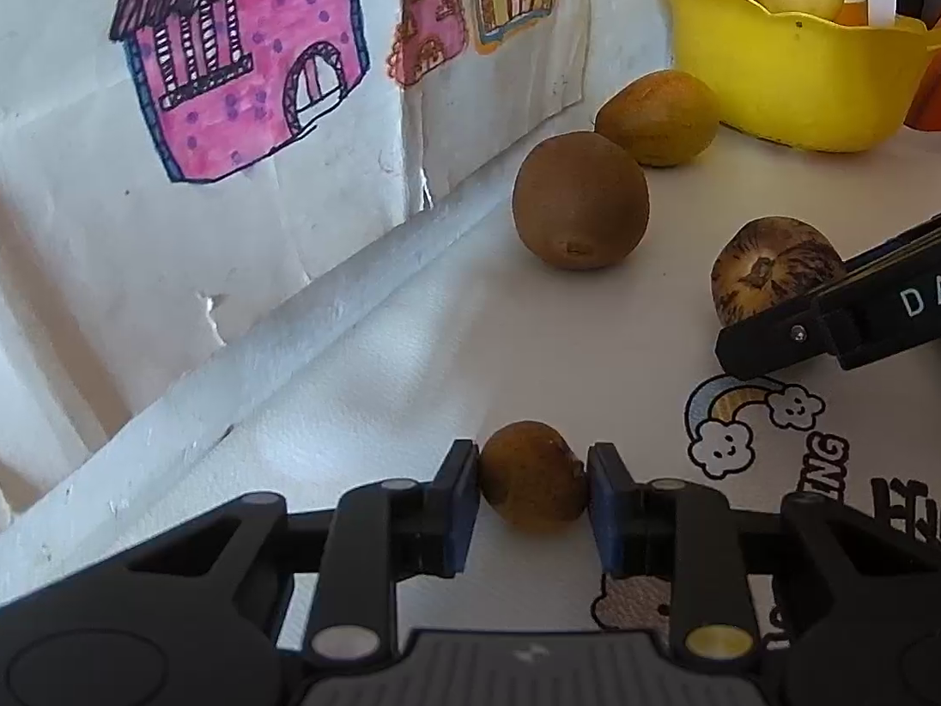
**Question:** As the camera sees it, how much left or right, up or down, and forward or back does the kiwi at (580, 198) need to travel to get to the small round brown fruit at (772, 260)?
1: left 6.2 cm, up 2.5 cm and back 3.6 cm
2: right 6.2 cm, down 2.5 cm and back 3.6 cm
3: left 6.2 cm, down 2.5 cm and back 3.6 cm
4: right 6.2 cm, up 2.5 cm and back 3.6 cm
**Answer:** 2: right 6.2 cm, down 2.5 cm and back 3.6 cm

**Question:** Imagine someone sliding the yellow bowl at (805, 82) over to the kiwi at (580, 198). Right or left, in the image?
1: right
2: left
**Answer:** 2: left

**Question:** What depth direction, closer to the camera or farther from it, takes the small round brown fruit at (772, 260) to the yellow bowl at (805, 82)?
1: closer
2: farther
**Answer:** 2: farther

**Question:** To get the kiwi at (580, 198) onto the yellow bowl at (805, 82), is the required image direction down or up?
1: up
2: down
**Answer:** 1: up

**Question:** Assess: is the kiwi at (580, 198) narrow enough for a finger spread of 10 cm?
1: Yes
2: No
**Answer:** 1: Yes

